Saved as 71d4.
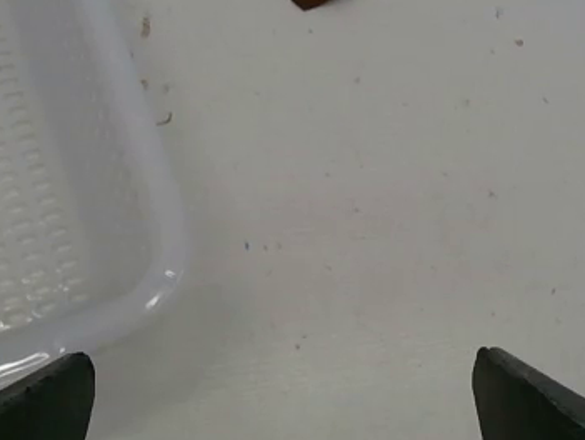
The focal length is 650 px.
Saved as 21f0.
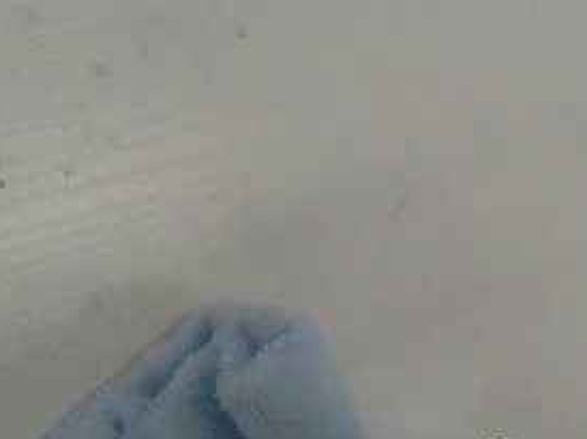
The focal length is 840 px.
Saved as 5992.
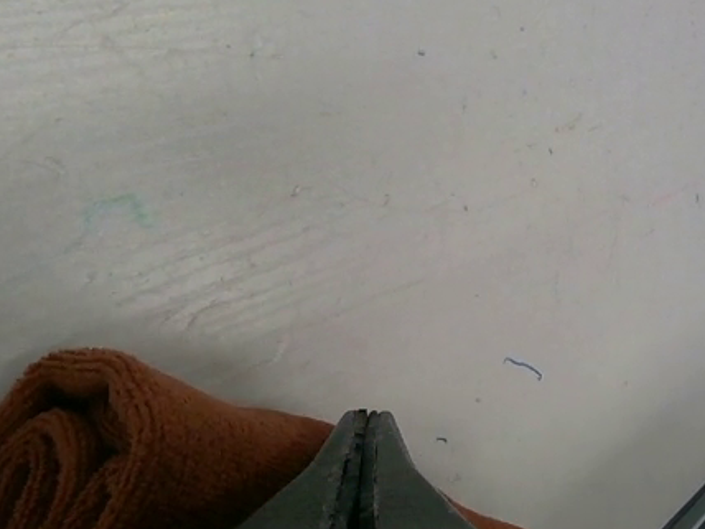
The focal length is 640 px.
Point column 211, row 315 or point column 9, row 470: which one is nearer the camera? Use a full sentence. Measured from the camera, the closer of point column 211, row 315 and point column 9, row 470 is point column 9, row 470.
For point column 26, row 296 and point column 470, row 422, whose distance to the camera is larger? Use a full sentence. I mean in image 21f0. In terms of distance to the camera, between point column 26, row 296 and point column 470, row 422 the larger belongs to point column 470, row 422.
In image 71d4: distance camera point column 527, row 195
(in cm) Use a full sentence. From where the picture was taken, point column 527, row 195 is about 40.9 cm away.
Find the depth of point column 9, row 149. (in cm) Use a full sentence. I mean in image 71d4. Point column 9, row 149 lies at roughly 36.4 cm from the camera.
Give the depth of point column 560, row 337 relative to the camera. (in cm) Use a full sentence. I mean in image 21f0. Point column 560, row 337 lies at roughly 29.8 cm from the camera.
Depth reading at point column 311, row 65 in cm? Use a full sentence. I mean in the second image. From where the picture was taken, point column 311, row 65 is about 26.6 cm away.
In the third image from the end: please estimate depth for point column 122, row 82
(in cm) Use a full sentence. In camera coordinates, point column 122, row 82 has a depth of 27.9 cm.
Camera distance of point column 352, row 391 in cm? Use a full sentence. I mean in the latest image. From the look of it, point column 352, row 391 is 18.5 cm from the camera.
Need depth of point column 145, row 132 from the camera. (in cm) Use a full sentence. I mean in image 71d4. The image puts point column 145, row 132 at a depth of 27.2 cm.
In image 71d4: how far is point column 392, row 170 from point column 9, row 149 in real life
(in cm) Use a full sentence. A string stretched from point column 9, row 149 to point column 392, row 170 would measure 22.0 cm.
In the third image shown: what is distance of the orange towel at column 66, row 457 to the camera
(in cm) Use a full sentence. The orange towel at column 66, row 457 is at a depth of 12.3 cm.
